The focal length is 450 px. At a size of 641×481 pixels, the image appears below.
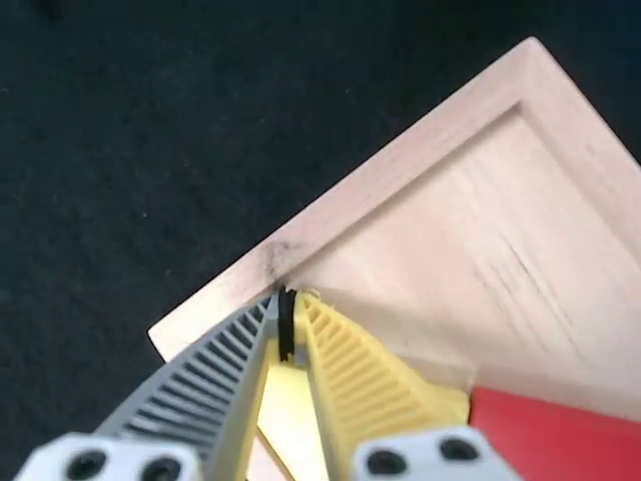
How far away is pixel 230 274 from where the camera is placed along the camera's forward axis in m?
0.13

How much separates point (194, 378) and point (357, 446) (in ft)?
0.12

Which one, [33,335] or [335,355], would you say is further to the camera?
[33,335]

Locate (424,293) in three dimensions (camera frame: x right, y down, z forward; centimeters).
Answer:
(2.8, 1.4, 12.3)

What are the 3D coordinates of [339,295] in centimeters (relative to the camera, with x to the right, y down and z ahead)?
(0.5, 1.6, 12.9)

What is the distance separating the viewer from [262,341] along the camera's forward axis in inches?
4.29

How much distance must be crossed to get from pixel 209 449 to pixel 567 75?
0.12 metres

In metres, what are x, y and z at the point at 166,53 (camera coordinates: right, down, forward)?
(-0.045, -0.055, 0.134)

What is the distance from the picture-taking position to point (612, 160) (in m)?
0.11

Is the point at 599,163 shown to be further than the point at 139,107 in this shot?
No

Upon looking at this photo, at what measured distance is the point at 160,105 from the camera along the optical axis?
0.441ft

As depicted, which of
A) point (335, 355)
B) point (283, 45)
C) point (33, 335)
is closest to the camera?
point (335, 355)

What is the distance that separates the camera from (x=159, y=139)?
13.5 cm

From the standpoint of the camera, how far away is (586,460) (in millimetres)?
111

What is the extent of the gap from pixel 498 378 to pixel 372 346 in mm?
41

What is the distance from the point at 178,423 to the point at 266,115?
3.27 inches

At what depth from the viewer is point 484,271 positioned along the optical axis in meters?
0.12

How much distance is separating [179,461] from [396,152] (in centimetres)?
8.7

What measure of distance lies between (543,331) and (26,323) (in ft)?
0.52

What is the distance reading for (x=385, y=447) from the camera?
74 mm

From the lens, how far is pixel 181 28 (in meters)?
0.13

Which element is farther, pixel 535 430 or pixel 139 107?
pixel 139 107

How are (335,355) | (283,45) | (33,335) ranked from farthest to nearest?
(33,335)
(283,45)
(335,355)
